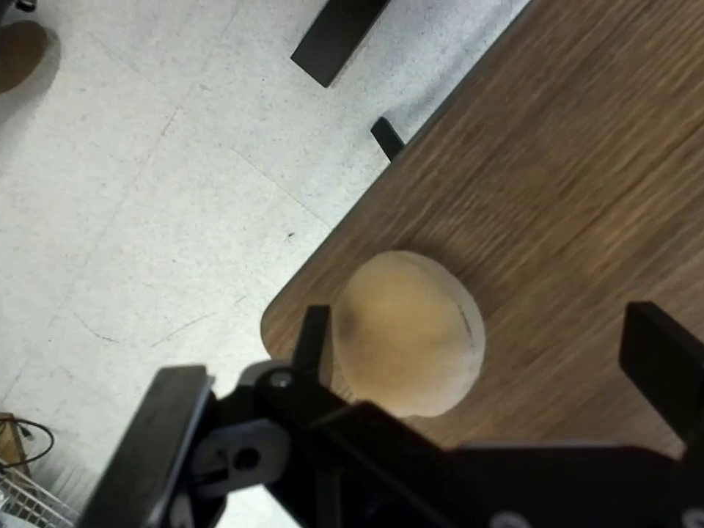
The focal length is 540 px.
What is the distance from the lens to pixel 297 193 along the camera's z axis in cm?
95.9

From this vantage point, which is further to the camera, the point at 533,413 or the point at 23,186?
the point at 23,186

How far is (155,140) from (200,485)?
3.215 ft

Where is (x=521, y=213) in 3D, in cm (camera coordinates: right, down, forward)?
(5.4, -1.6, 16.9)

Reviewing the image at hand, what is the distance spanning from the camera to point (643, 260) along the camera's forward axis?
166 mm

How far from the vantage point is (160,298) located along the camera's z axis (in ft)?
3.556

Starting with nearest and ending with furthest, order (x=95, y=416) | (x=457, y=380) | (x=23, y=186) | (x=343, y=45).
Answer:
(x=457, y=380)
(x=343, y=45)
(x=23, y=186)
(x=95, y=416)

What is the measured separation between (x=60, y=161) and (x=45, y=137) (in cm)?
4.9

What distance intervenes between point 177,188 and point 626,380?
94.1 cm

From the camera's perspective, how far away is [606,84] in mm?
153

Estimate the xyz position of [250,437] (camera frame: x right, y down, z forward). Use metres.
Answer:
(-0.019, 0.033, 0.104)

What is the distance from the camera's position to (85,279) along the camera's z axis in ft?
3.643

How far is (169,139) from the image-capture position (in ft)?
3.216

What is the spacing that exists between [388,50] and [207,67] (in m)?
0.306

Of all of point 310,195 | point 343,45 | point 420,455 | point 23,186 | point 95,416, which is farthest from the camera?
point 95,416

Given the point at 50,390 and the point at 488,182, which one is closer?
the point at 488,182

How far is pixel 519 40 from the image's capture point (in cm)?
15.4

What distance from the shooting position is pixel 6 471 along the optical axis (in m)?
1.169

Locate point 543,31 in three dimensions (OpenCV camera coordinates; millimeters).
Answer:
(55, -67, 152)

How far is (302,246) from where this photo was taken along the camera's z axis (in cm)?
98.7

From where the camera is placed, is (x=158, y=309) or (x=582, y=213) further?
(x=158, y=309)

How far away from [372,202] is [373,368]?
0.055 metres

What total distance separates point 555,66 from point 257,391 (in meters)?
0.123
